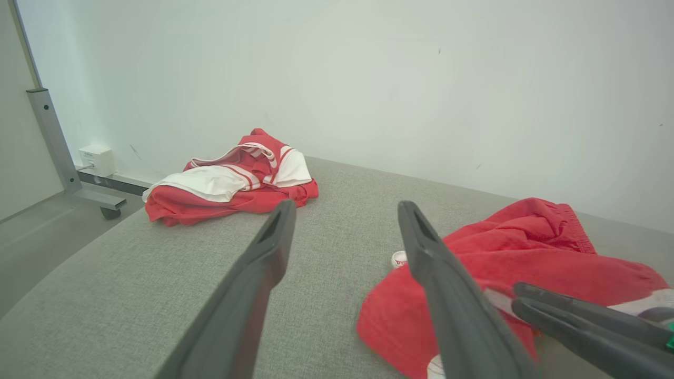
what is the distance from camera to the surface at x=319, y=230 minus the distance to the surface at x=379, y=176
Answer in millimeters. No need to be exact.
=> -168
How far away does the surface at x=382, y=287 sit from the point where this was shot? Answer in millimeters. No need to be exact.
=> 210
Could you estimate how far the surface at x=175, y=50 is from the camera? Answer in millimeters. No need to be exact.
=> 669
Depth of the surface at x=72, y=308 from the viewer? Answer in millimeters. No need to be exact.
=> 211
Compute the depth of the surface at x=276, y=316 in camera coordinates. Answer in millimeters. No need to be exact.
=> 224
